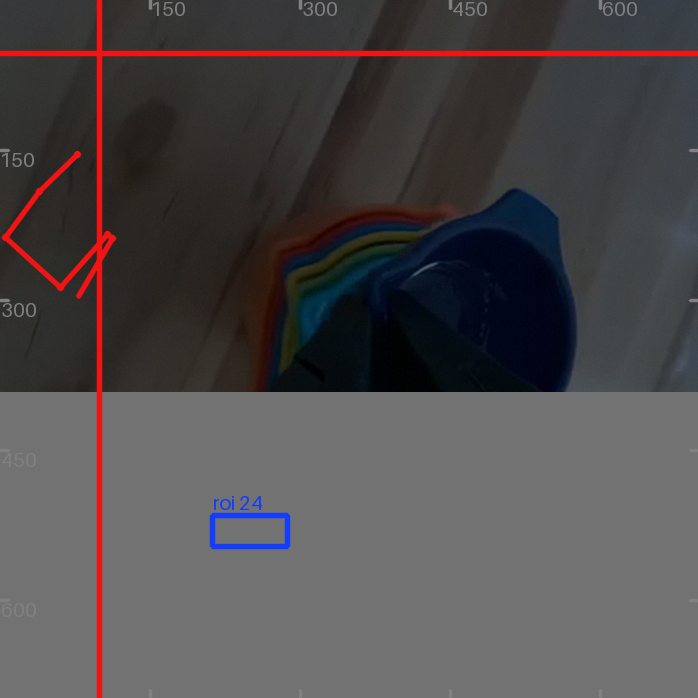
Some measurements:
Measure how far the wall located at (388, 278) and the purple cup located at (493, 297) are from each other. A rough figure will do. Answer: about 34 millimetres
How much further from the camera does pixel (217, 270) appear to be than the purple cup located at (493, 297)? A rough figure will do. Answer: about 83 millimetres
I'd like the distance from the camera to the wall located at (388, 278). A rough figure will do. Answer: about 107 millimetres
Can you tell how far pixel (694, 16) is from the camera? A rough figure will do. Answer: about 306 millimetres
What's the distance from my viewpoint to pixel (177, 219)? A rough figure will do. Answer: about 202 millimetres
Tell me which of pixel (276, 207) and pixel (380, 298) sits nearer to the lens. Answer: pixel (380, 298)
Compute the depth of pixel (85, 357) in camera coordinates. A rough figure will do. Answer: about 191 millimetres
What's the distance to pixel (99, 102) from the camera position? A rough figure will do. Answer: about 190 millimetres
